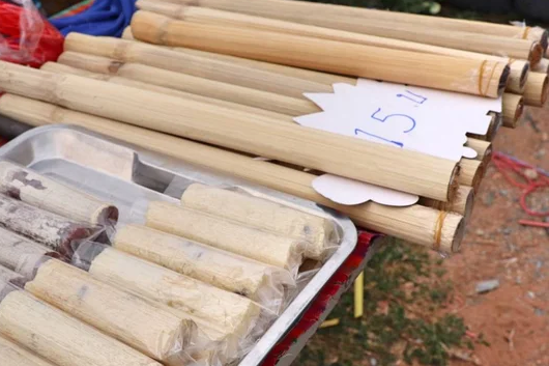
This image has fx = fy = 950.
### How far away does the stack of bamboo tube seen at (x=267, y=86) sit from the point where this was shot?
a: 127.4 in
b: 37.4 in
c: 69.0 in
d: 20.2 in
b

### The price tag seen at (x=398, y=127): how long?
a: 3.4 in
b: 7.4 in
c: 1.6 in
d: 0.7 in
b

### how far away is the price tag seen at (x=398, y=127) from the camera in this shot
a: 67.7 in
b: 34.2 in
b

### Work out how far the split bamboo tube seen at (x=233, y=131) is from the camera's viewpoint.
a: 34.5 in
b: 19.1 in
a

